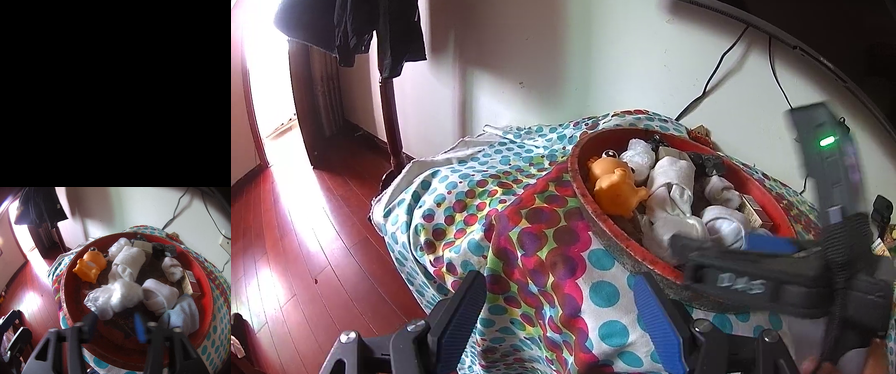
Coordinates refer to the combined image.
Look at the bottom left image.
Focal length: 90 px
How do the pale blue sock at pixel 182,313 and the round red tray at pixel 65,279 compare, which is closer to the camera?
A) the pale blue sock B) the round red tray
A

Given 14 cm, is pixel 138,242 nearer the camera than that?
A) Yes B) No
B

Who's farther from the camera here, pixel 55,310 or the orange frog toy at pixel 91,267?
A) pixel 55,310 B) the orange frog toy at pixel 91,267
A

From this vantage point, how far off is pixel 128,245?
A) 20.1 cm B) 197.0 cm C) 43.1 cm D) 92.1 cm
A

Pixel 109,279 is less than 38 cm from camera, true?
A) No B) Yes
B

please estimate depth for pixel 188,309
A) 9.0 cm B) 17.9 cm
A

